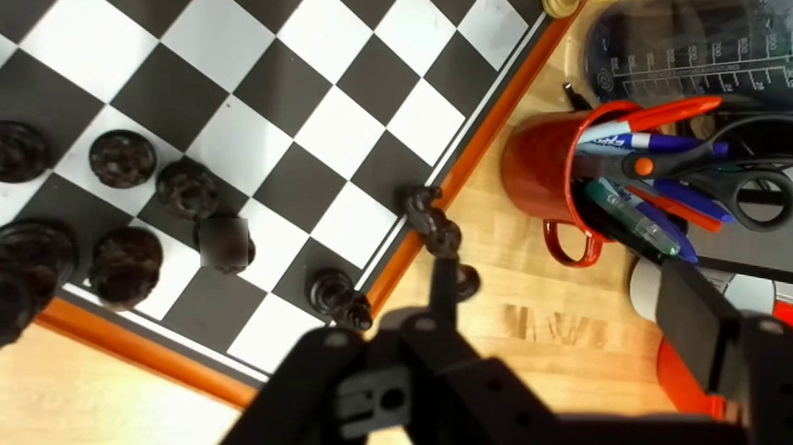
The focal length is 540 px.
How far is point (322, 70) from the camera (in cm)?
30.6
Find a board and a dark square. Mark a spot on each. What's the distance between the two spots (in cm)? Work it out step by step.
Board: at (316, 78), depth ≈ 30.5 cm
Dark square: at (283, 89), depth ≈ 29.8 cm
Offset in the image plane ≈ 1.8 cm
Depth offset = 30.5 − 29.8 = 0.7 cm
Straight-line distance = √(offset in the image plane² + depth offset²) = √(1.8² + 0.7²) = 1.9 cm
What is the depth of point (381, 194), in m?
0.338
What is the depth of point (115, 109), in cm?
26.2
